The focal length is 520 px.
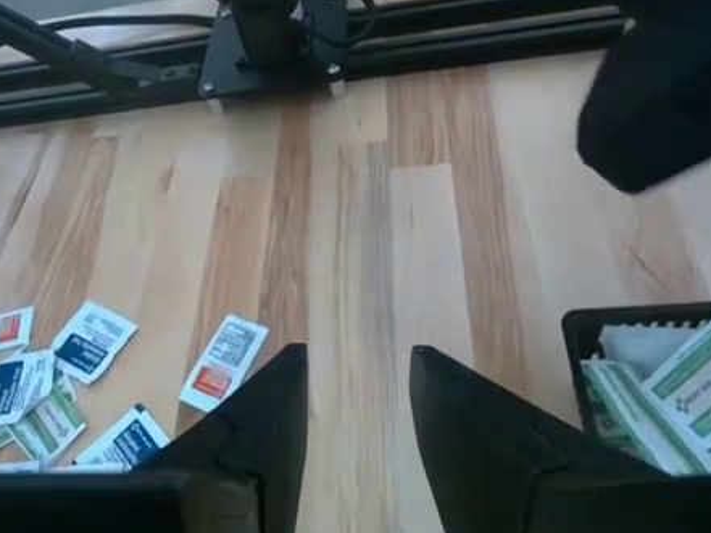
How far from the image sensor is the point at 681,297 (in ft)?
1.010

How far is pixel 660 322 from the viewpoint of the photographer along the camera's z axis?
0.250 meters

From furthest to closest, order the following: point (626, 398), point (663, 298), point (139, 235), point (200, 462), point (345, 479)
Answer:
point (139, 235) > point (663, 298) > point (345, 479) > point (626, 398) > point (200, 462)

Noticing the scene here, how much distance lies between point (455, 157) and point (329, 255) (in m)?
0.119

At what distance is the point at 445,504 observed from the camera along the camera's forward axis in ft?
0.286

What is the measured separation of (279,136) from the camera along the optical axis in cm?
42.3

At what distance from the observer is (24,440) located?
0.303m

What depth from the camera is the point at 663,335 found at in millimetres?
251

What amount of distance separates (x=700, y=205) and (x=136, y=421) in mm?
369

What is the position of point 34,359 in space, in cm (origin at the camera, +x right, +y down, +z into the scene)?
(-21.5, 6.3, 33.1)

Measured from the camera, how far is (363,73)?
443 millimetres

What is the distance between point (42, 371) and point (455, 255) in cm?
28.0

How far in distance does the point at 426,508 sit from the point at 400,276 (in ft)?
0.451

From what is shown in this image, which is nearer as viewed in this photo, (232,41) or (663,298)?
(663,298)

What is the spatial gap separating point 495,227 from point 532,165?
6.0cm

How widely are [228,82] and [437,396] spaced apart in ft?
1.319

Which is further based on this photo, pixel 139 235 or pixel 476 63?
pixel 476 63

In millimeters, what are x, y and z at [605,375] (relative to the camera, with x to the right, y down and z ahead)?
(114, 50, 249)

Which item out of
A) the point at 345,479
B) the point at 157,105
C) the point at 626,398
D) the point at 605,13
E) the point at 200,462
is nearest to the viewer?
the point at 200,462

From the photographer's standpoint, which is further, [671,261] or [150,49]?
[150,49]

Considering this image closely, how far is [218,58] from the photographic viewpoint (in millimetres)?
447

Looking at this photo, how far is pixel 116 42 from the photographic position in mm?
521

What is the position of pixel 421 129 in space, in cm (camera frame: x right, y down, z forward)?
(4.9, -10.4, 40.6)
